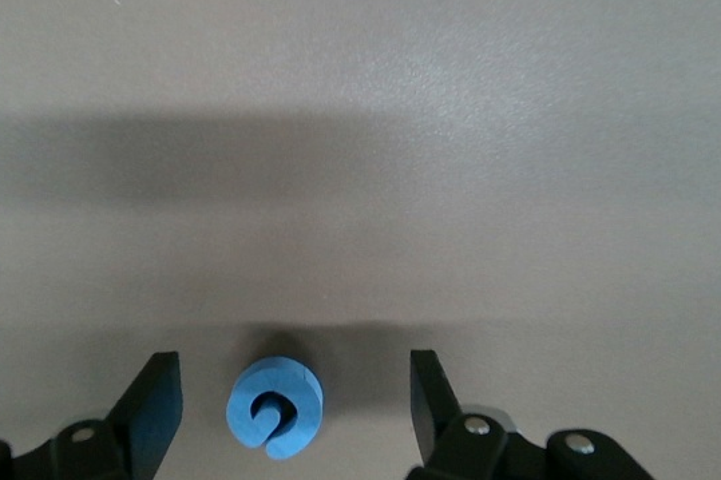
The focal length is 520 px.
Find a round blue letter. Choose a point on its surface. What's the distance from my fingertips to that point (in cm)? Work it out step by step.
Where the fingertips would meet: at (294, 371), depth ≈ 16.4 cm
Round blue letter: at (276, 407), depth ≈ 17.3 cm
Forward = object depth - fingertip depth = 17.3 - 16.4 = 0.9 cm
Right of the fingertips ≈ -0.7 cm
Down from the fingertips ≈ 1.5 cm
Total distance = √(forward² + right² + down²) = √(0.9² + (-0.7)² + 1.5²) = 1.9 cm
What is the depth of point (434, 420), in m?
0.12
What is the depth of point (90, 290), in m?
0.17
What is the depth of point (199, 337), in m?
0.18
